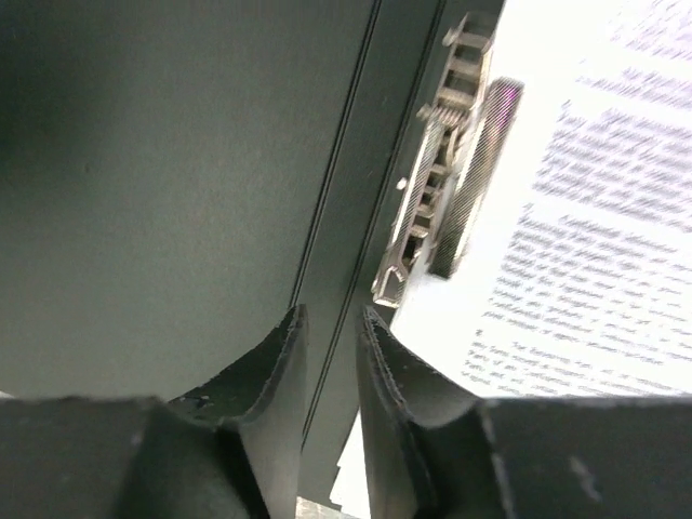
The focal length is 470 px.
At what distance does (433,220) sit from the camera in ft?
0.54

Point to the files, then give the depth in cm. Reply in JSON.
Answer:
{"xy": [636, 239], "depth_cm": 15.8}

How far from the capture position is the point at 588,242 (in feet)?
0.53

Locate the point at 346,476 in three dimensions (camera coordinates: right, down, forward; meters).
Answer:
(0.000, 0.093, 0.199)

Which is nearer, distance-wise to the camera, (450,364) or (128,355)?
(450,364)

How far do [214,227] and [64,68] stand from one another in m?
0.08

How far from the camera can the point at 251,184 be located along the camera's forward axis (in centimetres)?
17.2

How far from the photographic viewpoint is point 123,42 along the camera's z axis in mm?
163

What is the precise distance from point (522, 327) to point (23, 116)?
204mm

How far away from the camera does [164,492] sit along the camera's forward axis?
0.04 m

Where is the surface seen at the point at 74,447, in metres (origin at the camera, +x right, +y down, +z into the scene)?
(-0.019, 0.013, 0.031)

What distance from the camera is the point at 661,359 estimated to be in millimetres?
170

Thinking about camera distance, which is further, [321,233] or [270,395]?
[321,233]

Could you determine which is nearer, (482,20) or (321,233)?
(482,20)

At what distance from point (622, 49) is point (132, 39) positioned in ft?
0.53

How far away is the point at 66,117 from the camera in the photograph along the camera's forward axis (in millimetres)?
173

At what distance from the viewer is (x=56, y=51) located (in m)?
0.17

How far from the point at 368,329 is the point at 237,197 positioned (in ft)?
0.27
